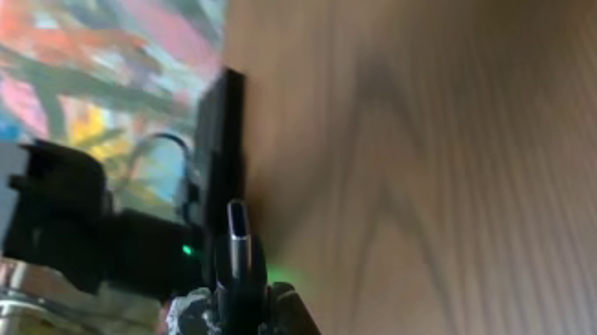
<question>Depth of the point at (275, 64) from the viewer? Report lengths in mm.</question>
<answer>about 517 mm</answer>
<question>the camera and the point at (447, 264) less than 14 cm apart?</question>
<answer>no</answer>
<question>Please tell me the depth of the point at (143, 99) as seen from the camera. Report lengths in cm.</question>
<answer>about 115.6 cm</answer>
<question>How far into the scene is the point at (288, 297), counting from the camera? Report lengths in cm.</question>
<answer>about 8.8 cm</answer>
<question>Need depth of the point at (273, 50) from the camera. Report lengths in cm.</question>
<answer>about 53.2 cm</answer>
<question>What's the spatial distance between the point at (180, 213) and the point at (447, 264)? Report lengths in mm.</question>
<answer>about 285 mm</answer>
